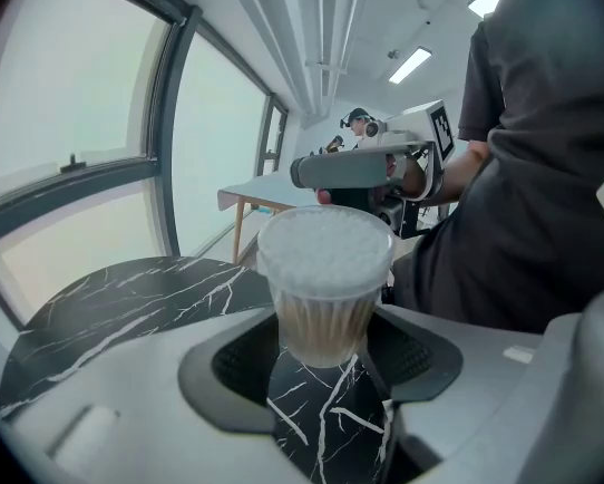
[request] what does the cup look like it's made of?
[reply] It looks like clear plastic.
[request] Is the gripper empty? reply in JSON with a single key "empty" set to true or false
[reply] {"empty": false}
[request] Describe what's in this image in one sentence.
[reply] A gripper holds a clear cup packed with thin white-tipped sticks over a black marble-patterned table, with a person in a dark shirt holding a grey and white device nearby and another person in a cap in the background of a white room with large windows.
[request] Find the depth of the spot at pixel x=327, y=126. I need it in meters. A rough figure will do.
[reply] 3.2 meters
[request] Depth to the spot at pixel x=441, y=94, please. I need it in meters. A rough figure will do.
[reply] 2.1 meters
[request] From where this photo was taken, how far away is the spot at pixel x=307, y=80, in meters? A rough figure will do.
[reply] 1.6 meters
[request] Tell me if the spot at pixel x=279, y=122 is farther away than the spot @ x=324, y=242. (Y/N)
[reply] Y
